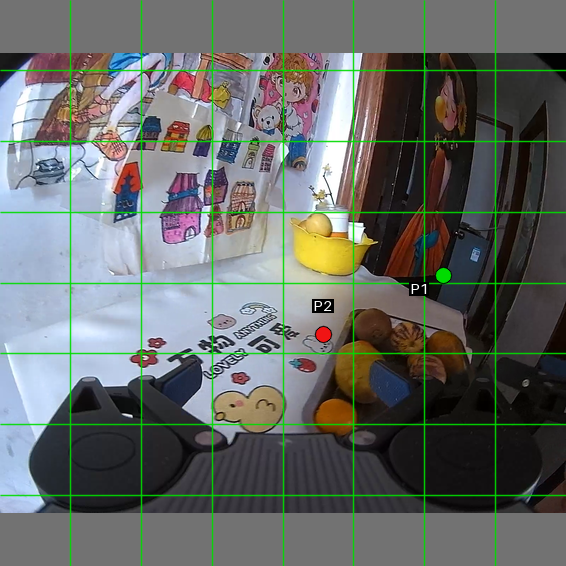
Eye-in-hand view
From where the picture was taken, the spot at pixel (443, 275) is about 1.390 metres away.
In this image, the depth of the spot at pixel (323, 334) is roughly 0.370 metres.
